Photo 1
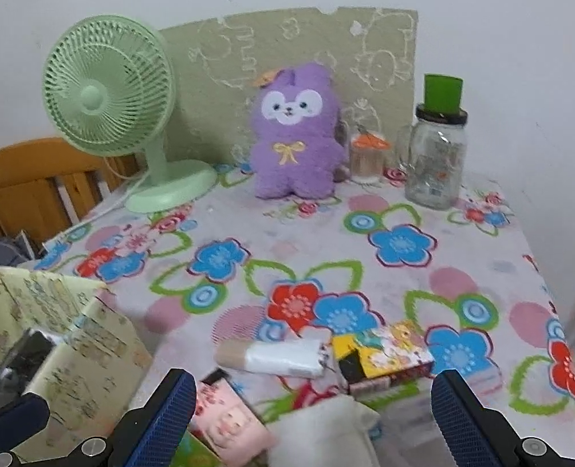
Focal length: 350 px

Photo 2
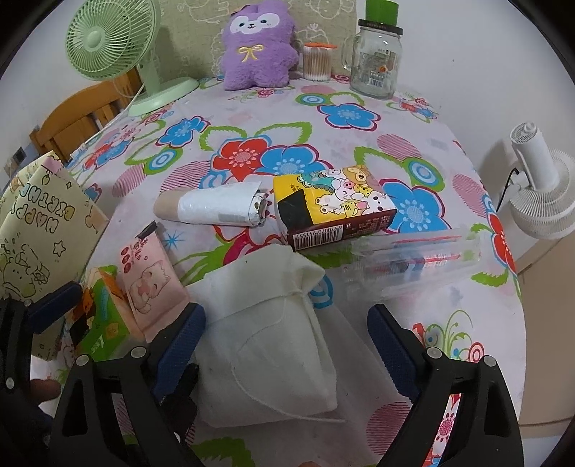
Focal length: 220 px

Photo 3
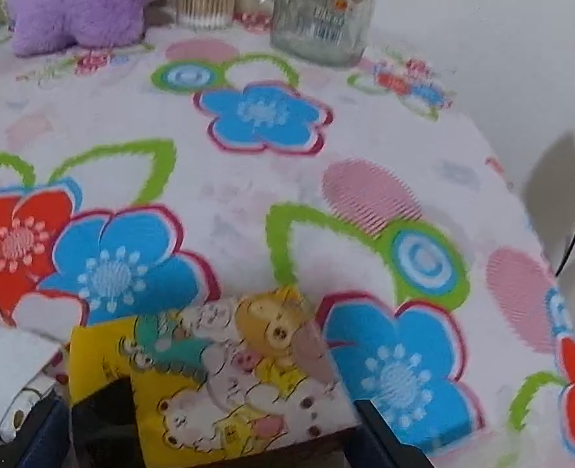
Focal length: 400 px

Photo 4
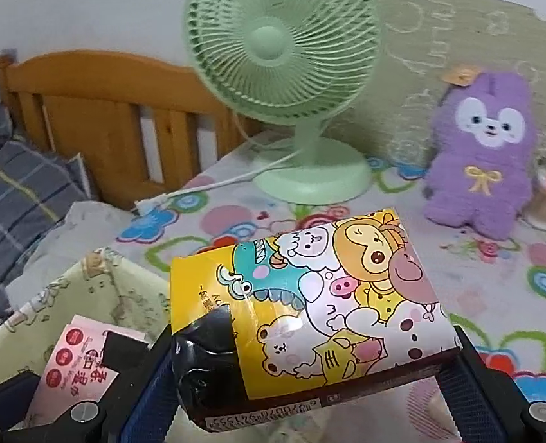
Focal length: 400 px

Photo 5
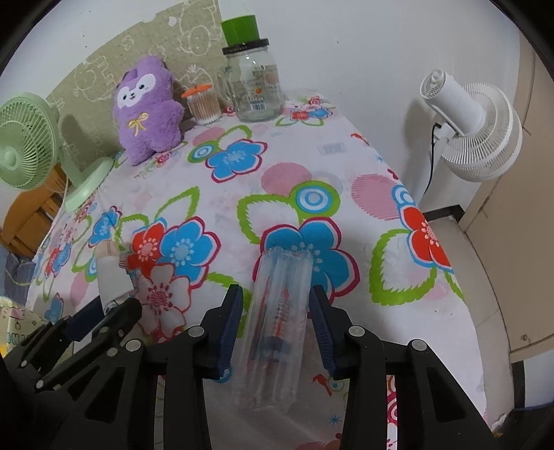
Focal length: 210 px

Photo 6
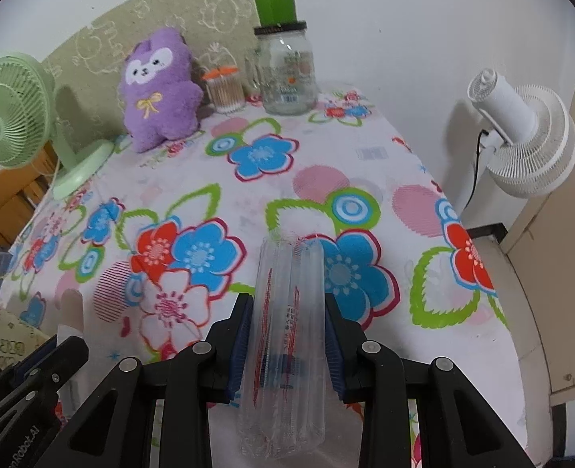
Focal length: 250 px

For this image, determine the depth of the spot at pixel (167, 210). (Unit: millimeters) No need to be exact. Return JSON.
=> {"value_mm": 239}
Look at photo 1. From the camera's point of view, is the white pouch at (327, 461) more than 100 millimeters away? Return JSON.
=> {"value": true}
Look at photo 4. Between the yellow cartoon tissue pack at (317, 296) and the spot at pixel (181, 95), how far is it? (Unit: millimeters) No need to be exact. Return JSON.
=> {"value_mm": 677}
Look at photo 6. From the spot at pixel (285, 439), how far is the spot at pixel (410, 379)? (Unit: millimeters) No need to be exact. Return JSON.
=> {"value_mm": 65}
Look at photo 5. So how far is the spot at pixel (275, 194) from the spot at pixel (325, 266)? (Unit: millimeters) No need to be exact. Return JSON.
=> {"value_mm": 93}
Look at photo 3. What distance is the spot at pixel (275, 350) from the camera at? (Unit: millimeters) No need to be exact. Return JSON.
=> {"value_mm": 103}
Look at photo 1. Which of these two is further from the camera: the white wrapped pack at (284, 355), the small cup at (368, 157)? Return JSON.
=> {"value": "small cup"}
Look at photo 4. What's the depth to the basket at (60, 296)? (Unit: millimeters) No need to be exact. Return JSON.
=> {"value_mm": 256}
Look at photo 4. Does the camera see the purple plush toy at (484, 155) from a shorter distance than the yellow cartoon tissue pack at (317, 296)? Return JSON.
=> {"value": false}
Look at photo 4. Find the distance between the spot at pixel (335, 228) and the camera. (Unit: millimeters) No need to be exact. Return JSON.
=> {"value_mm": 112}
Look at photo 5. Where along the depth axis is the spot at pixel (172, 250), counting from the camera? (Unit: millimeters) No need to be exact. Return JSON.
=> {"value_mm": 193}
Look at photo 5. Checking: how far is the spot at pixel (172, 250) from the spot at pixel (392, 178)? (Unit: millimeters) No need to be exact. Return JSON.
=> {"value_mm": 242}
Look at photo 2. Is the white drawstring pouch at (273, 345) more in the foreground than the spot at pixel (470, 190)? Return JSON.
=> {"value": true}
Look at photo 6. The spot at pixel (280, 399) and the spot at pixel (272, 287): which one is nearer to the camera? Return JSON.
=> {"value": "spot at pixel (280, 399)"}
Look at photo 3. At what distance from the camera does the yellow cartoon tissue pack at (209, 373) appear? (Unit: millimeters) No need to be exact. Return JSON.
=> {"value_mm": 95}
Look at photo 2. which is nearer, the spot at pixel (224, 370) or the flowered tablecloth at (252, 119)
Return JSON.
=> {"value": "spot at pixel (224, 370)"}
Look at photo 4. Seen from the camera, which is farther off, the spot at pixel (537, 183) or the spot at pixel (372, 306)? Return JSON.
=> {"value": "spot at pixel (537, 183)"}
